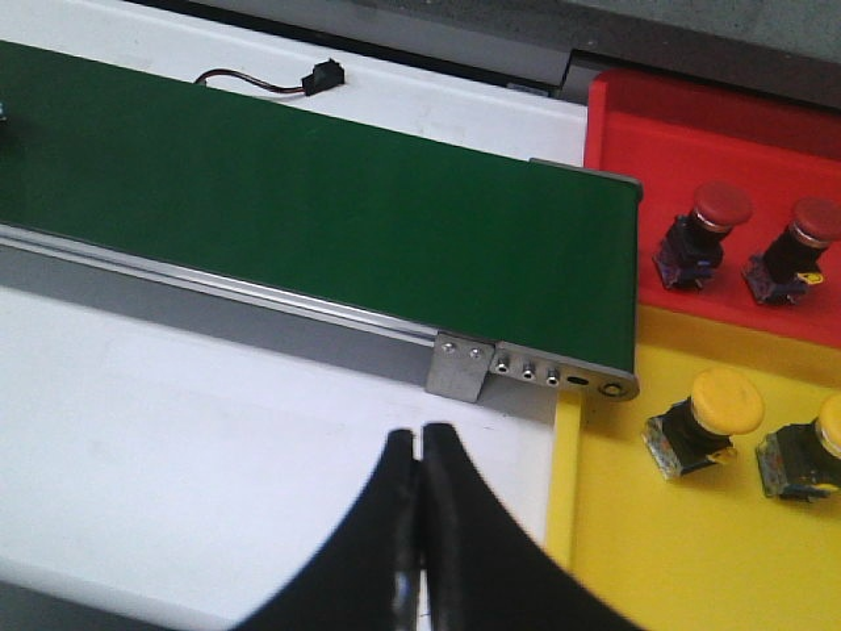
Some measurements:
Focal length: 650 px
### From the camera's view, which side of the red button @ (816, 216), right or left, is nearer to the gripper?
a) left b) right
a

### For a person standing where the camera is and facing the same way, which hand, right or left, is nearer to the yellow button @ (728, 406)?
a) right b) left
a

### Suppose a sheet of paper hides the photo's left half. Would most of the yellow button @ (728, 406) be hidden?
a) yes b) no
b

